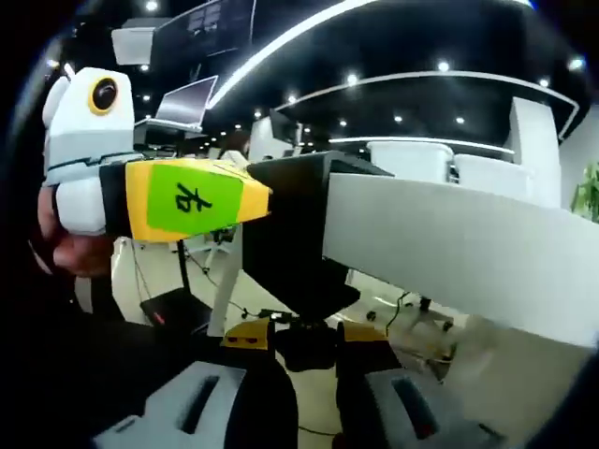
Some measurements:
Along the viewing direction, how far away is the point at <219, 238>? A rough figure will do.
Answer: Roughly 165 centimeters
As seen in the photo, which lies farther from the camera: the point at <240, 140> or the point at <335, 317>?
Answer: The point at <240, 140>
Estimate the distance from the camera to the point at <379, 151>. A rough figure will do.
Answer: Roughly 91 centimeters
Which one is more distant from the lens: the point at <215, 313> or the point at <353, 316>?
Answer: The point at <353, 316>
